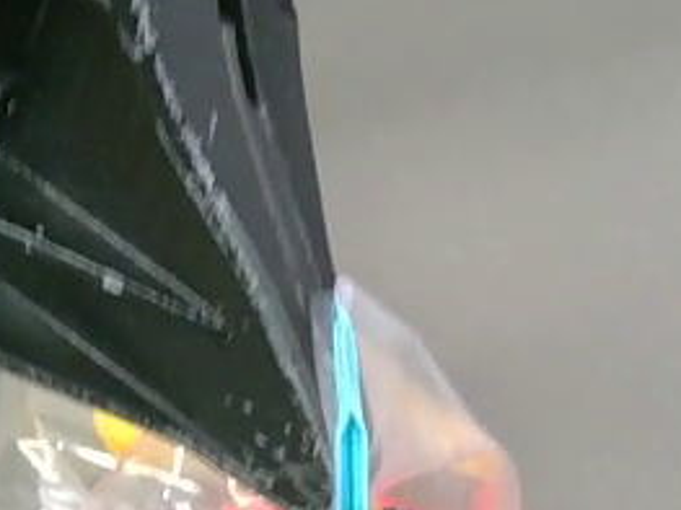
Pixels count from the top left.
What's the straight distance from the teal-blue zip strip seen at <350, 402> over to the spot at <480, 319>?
30.5 centimetres.
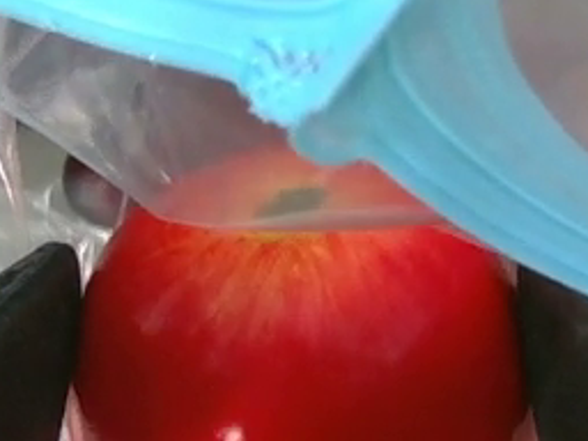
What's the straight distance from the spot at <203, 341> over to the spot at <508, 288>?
4.7 centimetres.
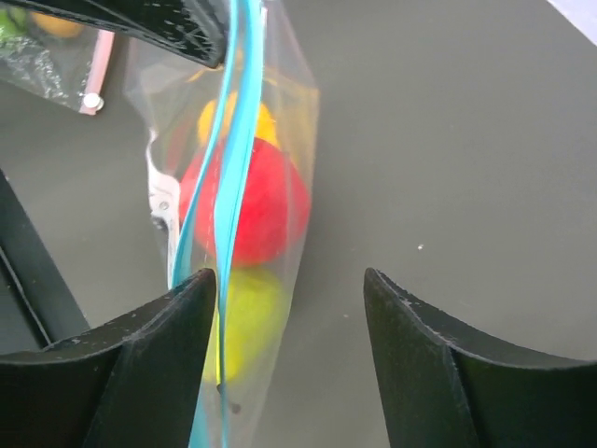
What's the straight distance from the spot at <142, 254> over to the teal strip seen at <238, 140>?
27.5 centimetres.
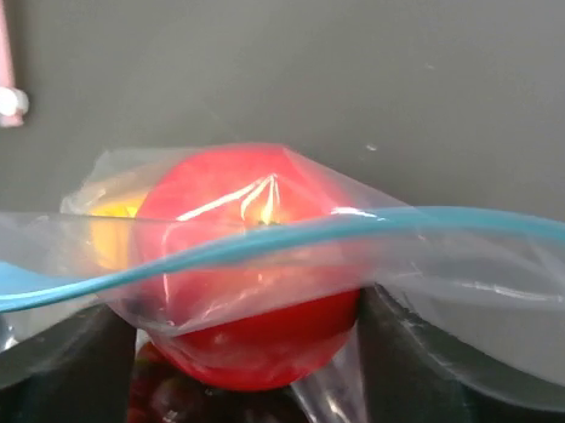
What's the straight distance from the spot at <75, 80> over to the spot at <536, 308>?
27.2 centimetres.
